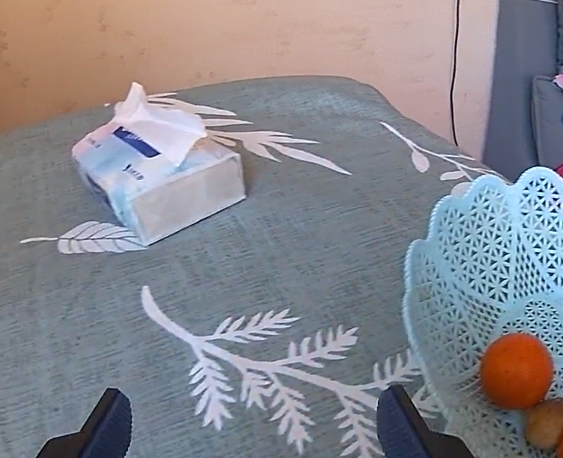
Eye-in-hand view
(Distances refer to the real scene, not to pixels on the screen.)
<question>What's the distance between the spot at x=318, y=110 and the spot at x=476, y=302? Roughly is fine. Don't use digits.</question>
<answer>Twelve inches.</answer>
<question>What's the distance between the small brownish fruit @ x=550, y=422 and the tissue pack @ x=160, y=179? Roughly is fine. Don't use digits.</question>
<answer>Ten inches.</answer>
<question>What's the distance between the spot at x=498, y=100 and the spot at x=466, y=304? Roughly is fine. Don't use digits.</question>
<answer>Fifty-six inches.</answer>
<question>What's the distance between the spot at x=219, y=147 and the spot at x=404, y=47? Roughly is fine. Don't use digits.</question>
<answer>Forty-four inches.</answer>
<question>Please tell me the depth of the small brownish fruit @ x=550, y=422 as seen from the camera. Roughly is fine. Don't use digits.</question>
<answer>Six inches.</answer>
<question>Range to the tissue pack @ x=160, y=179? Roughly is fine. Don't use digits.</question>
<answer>Eleven inches.</answer>
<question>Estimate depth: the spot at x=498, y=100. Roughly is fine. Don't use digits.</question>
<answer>Fifty-five inches.</answer>
